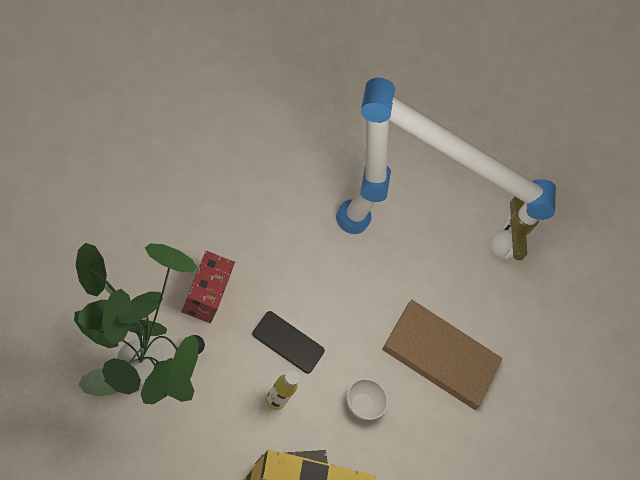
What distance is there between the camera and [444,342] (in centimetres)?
225.2

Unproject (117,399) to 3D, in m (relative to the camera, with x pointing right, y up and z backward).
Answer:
(-0.410, -0.323, -1.998)

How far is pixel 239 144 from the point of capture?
2.381m

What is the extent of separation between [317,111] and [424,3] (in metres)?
0.544

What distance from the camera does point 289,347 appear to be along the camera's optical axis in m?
2.154

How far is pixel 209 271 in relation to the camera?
2.108 meters

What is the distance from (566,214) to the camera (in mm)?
2572

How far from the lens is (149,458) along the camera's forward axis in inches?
77.18

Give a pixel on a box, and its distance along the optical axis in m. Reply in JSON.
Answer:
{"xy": [208, 287], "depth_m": 2.089}

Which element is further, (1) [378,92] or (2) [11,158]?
(2) [11,158]

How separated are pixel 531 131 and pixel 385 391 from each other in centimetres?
93.0

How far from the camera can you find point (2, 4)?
2378mm

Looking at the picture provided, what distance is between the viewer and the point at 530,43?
9.313ft

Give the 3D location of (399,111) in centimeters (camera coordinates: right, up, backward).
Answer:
(16.0, 25.8, -198.1)

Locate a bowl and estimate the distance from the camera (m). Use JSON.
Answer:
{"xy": [367, 399], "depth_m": 2.153}

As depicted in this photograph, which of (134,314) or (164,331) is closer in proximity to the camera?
(134,314)

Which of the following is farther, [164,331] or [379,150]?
[379,150]

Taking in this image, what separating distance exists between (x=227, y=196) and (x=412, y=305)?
1.635 ft

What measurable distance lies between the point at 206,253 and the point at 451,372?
2.004 ft
